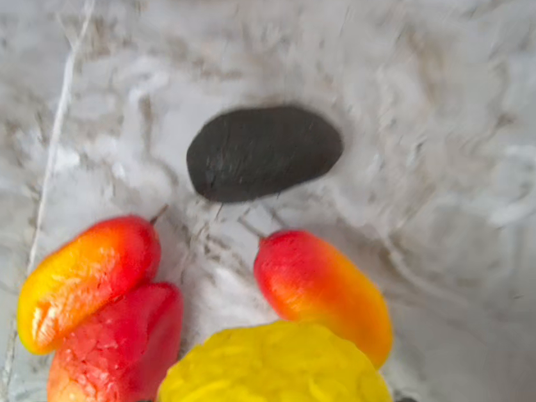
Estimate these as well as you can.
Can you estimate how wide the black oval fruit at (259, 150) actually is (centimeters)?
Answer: ~4.7 cm
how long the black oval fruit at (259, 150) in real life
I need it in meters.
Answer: ~0.087 m
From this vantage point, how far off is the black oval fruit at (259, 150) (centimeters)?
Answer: ~23.5 cm
